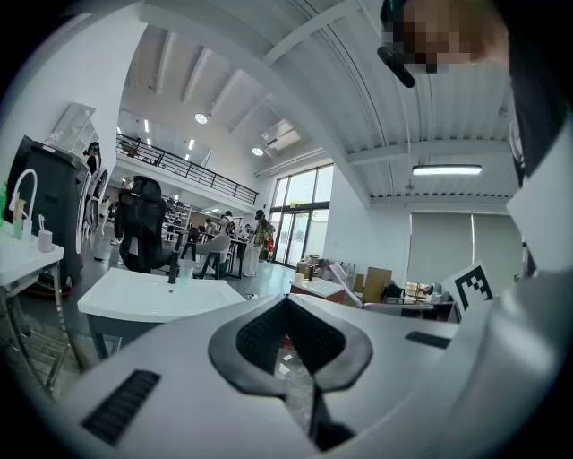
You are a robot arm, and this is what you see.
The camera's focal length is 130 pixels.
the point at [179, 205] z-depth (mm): 4455
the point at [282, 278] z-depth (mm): 3390
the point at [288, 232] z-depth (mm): 5629
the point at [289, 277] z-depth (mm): 3662
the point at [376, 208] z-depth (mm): 3358
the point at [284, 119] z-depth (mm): 4023
